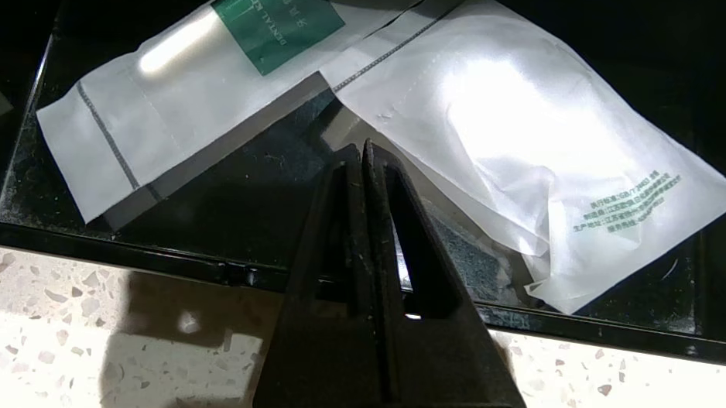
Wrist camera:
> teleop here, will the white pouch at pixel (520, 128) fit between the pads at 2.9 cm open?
No
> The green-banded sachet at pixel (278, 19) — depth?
The range from the camera to the green-banded sachet at pixel (278, 19) is 13.8 cm.
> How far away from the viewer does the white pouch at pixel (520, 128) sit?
The camera sees the white pouch at pixel (520, 128) at a depth of 12.2 cm.
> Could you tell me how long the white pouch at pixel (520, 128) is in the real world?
Measured end to end, the white pouch at pixel (520, 128) is approximately 7.9 cm.
